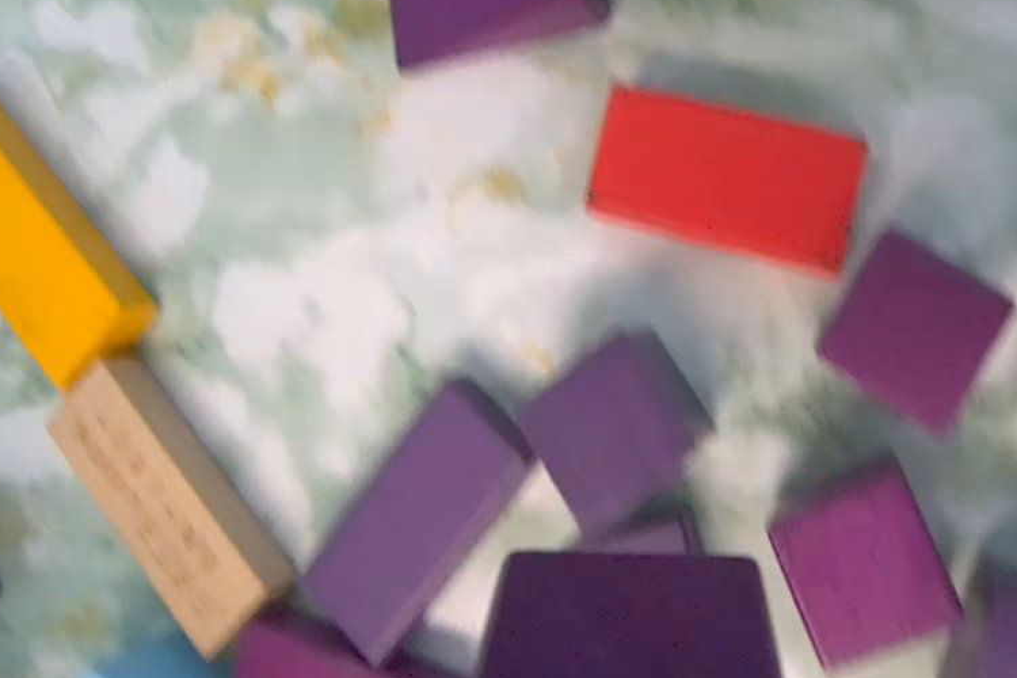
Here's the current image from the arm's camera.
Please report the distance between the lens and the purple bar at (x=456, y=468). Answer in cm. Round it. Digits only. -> 21
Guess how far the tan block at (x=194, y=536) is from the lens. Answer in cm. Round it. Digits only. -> 23
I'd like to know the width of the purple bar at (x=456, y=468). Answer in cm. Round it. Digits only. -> 3
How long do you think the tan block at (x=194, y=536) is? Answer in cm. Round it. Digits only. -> 7
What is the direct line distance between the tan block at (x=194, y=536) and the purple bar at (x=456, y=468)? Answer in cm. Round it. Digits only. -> 7
